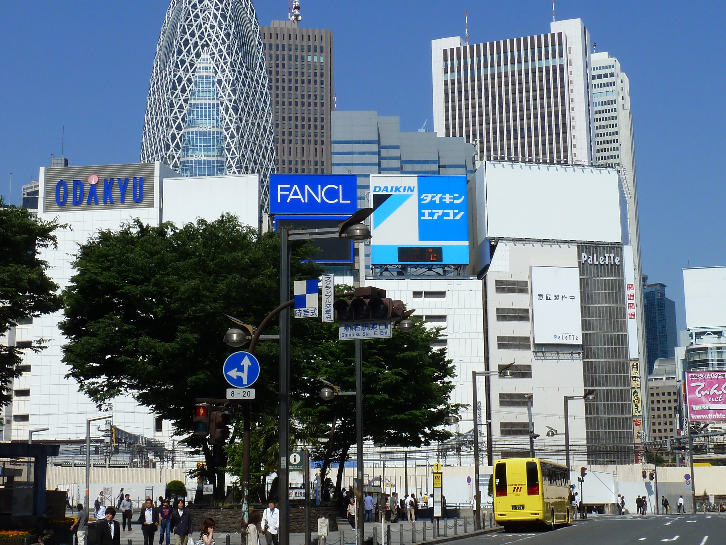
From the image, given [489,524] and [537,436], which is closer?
[489,524]

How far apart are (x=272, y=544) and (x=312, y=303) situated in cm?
559

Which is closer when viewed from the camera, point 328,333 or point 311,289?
point 311,289

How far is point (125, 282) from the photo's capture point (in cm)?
4727

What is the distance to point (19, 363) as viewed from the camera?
4056 centimetres

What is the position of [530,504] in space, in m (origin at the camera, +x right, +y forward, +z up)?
(7.75, 47.32, -10.71)

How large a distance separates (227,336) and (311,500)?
33.0 metres

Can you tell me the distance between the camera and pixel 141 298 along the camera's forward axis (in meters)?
47.1

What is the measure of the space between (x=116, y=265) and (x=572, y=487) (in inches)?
1559

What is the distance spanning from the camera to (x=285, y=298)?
23.9 meters

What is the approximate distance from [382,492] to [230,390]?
3501 centimetres

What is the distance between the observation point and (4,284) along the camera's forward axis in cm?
3276

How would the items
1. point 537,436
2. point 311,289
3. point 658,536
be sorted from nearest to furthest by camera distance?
point 311,289 < point 658,536 < point 537,436

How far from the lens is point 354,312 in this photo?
21.3 meters

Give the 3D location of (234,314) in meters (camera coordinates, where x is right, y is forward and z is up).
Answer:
(-5.70, 45.25, -1.85)

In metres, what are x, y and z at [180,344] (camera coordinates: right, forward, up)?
(-7.84, 44.09, -3.07)

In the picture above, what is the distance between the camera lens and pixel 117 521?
25.0 metres

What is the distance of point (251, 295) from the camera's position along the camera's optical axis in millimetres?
46065

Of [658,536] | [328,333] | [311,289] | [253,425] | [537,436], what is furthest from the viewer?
[537,436]

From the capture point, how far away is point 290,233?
24.2m

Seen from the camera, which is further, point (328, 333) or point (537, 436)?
point (537, 436)

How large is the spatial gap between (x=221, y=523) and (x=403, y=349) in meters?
18.7

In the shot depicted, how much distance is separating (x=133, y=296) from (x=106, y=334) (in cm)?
228
